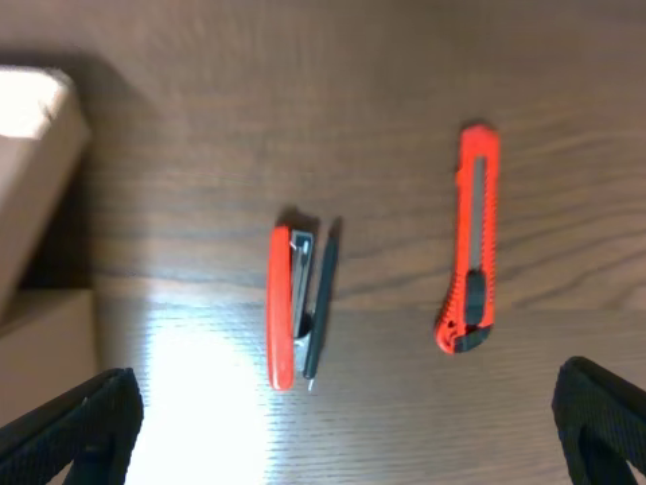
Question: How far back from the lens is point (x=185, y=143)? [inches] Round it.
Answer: It's roughly 11 in from the lens.

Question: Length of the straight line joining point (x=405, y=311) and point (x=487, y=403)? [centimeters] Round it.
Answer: Straight line: 9 cm.

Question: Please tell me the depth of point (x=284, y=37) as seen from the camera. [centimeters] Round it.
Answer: It's roughly 27 cm from the lens.

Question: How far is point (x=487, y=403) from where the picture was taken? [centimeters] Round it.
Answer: Estimated at 31 cm.

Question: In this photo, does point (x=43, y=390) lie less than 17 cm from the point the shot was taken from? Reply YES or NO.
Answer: NO

